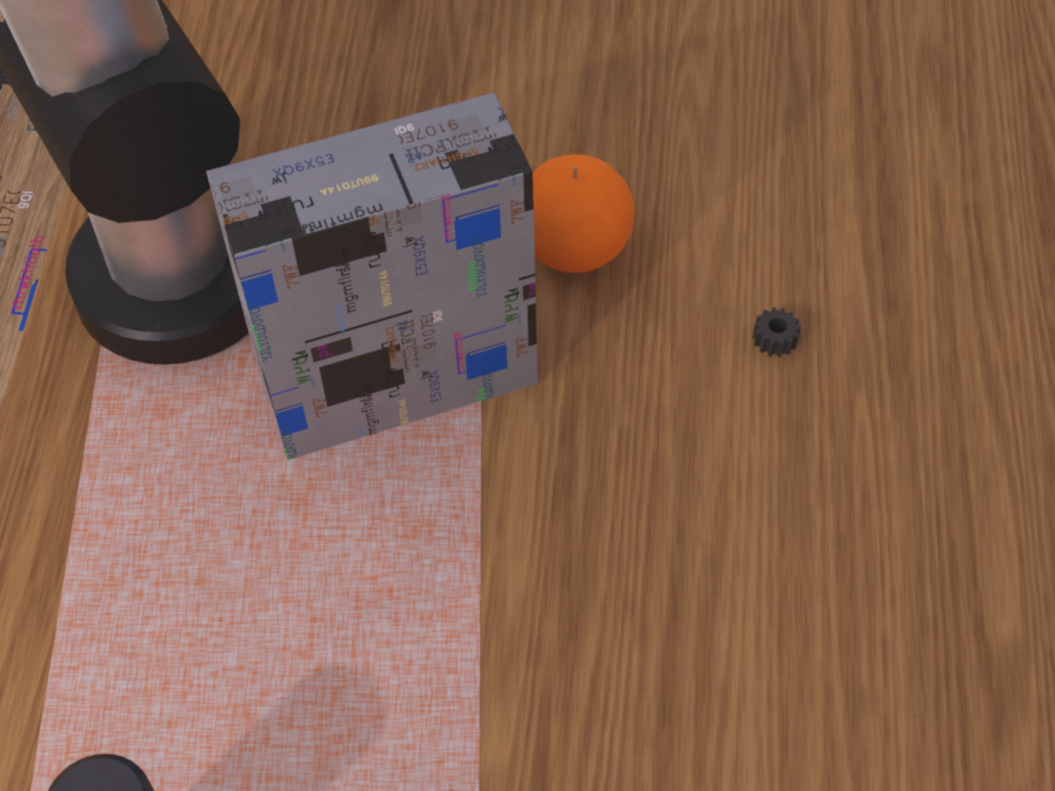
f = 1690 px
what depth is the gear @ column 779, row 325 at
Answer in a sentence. The range from the camera to the gear @ column 779, row 325 is 44.2 inches.
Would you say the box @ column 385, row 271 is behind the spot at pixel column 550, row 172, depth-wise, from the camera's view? no
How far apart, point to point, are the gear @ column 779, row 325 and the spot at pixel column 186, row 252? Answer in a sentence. The direct distance between the gear @ column 779, row 325 and the spot at pixel column 186, row 252 works out to 15.3 inches.
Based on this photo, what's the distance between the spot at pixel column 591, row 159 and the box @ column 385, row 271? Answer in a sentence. Measured in 3D, the distance from the spot at pixel column 591, row 159 to the box @ column 385, row 271 is 8.9 inches.
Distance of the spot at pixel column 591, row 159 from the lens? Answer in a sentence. The distance between the lens and the spot at pixel column 591, row 159 is 44.3 inches.
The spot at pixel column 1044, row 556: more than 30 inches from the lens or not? yes
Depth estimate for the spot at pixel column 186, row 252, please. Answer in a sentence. The spot at pixel column 186, row 252 lies at roughly 42.4 inches from the camera.
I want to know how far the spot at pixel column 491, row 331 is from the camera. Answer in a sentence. As far as I can tell, the spot at pixel column 491, row 331 is 41.0 inches from the camera.
